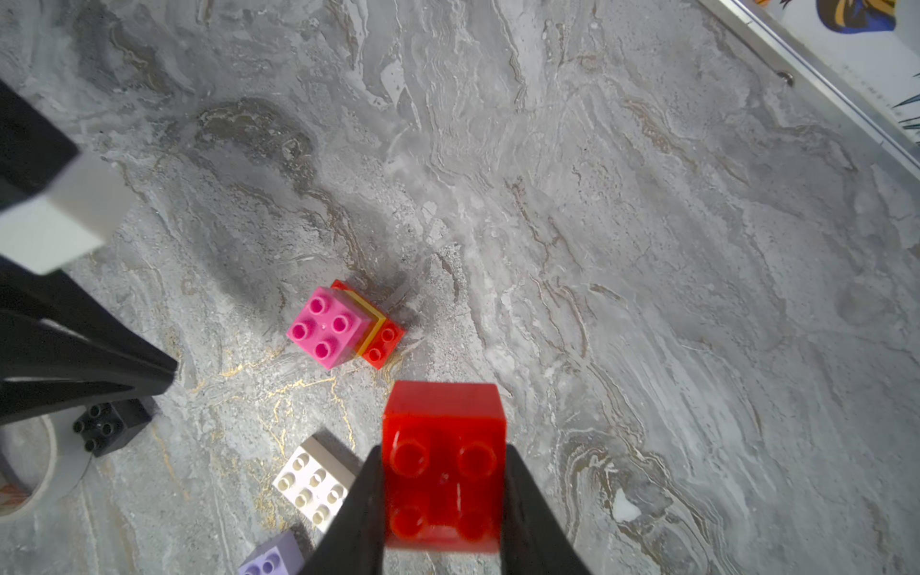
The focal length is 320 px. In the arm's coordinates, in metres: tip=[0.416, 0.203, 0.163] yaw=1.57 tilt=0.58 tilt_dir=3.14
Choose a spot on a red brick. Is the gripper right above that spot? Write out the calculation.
Red brick: at (444, 468)
Going straight down, the gripper lands at: (448, 464)
Error right in the image ≈ -0.001 m
Error up in the image ≈ 0.004 m
Image right, in the arm's axes = (cos(yaw), sin(yaw)) = (cos(1.57), sin(1.57)) = (0.001, 1.000)
Image up, in the arm's axes = (-sin(yaw), cos(yaw)) = (-1.000, 0.001)
Move = error right × image right + error up × image up = -0.001 × (0.001, 1.000) + 0.004 × (-1.000, 0.001) = (-0.004, -0.001) m
Target = tip + move = (0.416, 0.203) + (-0.004, -0.001) = (0.412, 0.202) m
Distance to move = √((-0.004)² + (-0.001)²) = 0.004 m
Lined up (within 0.02 m)? 0.004 < 0.02, so yes
